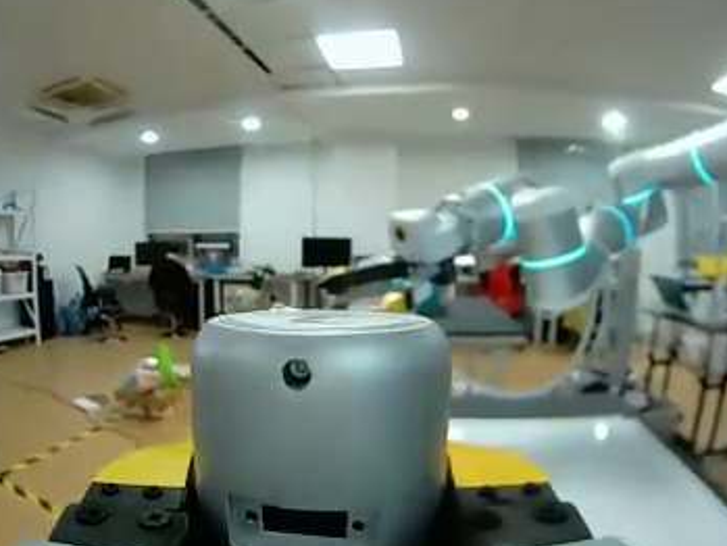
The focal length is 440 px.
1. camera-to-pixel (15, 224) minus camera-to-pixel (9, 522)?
About 2.66 metres further away.
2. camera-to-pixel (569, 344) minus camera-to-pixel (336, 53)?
About 1.23 metres further away.
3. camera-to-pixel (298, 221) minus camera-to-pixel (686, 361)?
About 2.09 metres further away.
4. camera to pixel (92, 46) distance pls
About 2.56 metres from the camera.
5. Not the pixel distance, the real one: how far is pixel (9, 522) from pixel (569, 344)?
That's roughly 4.90 metres.
